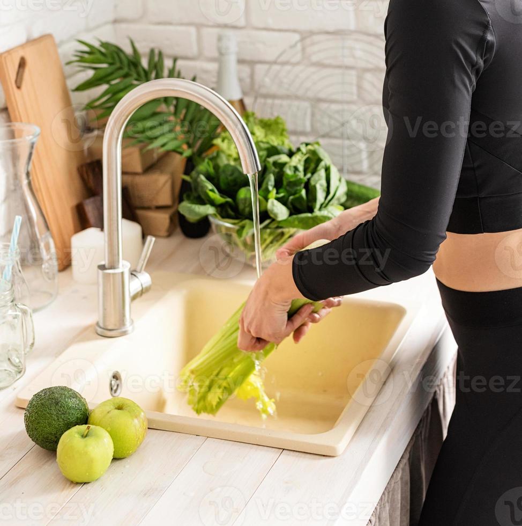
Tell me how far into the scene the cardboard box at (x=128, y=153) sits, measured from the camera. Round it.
The depth is 234 centimetres.
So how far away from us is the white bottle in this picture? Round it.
Maybe 237 centimetres.
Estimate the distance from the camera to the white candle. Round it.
The depth is 218 centimetres.
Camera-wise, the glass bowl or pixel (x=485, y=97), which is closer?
Pixel (x=485, y=97) is the nearer one.
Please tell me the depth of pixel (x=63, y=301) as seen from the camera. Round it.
It's 212 centimetres away.
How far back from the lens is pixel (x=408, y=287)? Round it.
Approximately 218 centimetres.
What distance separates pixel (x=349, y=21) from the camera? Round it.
It's roughly 238 centimetres from the lens.
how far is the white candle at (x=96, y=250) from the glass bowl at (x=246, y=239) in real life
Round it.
About 28 centimetres.
